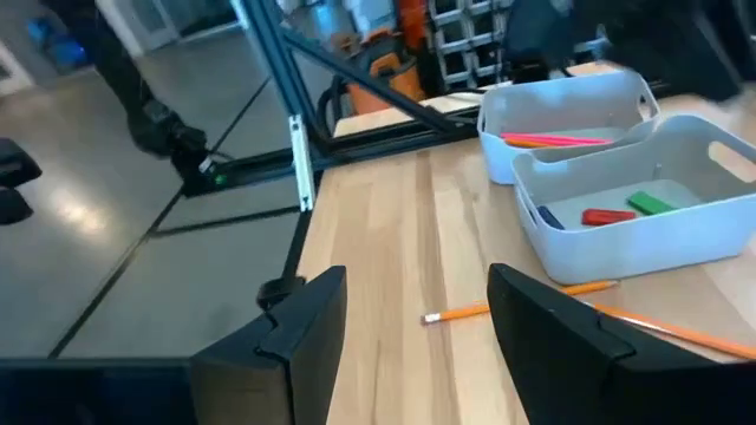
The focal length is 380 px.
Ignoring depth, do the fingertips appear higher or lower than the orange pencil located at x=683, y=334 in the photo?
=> higher
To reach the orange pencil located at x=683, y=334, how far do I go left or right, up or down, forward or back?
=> right by 0.233 m / down by 0.141 m / forward by 0.156 m
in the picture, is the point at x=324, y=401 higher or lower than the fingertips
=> lower
